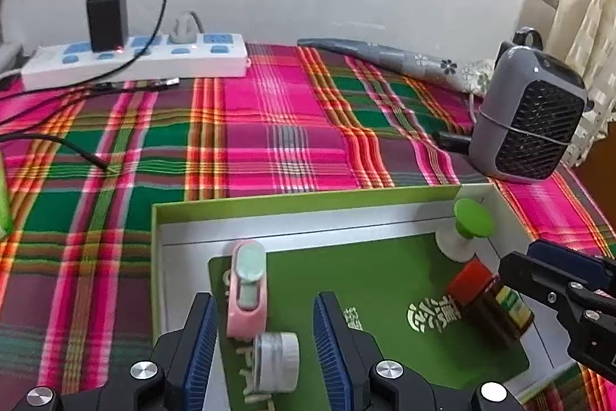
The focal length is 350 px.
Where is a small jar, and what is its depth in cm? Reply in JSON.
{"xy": [275, 362], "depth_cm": 13.7}
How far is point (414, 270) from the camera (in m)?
0.207
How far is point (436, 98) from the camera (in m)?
0.395
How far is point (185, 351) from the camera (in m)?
0.085
